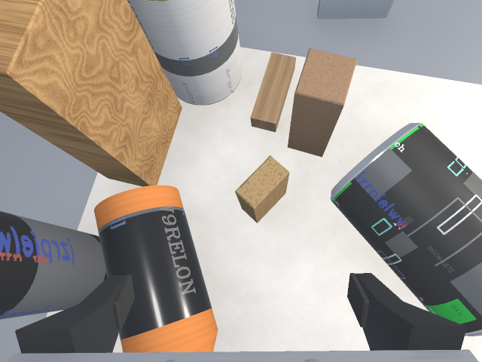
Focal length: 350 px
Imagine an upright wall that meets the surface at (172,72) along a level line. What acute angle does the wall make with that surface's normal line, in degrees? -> 90
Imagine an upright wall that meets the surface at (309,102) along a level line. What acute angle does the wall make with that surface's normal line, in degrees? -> 90
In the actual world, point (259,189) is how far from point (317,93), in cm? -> 6.5
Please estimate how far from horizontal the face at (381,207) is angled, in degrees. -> 46
